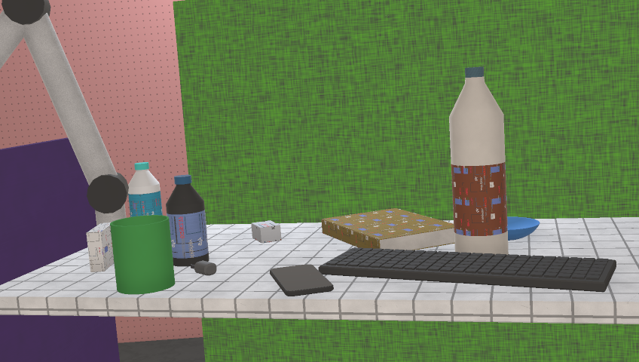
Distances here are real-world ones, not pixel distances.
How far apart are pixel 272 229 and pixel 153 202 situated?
0.301 meters

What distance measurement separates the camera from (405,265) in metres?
1.211

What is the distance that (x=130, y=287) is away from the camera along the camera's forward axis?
121.1 centimetres

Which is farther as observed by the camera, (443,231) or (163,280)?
(443,231)

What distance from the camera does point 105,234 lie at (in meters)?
1.391

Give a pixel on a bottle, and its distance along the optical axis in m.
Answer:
(187, 223), 1.362 m

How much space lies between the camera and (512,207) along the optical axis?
1.911 metres

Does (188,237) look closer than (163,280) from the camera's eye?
No

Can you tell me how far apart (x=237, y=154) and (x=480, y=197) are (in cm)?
93.9

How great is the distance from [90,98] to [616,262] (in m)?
3.061

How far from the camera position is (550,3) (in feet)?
5.970

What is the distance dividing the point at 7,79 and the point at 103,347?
7.671ft

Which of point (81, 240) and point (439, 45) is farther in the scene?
point (439, 45)

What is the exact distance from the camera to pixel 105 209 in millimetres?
1535

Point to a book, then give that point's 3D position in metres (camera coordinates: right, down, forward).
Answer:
(389, 230), at (0.127, 0.089, 1.418)

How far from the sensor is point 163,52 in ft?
12.267

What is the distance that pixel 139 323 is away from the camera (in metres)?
3.918

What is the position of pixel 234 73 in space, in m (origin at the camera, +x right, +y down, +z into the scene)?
(-0.220, -0.279, 2.036)

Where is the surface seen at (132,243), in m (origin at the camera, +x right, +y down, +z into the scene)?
(-0.286, 0.095, 1.200)
